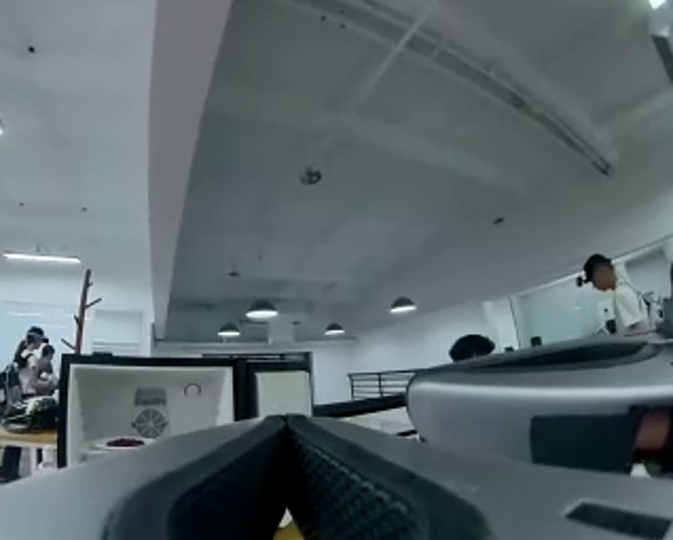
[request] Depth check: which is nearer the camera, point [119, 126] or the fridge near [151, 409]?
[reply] fridge near [151, 409]
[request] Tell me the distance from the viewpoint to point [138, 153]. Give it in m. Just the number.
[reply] 2.96
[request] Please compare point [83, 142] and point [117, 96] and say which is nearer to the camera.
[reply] point [117, 96]
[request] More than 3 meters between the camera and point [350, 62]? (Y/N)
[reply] N
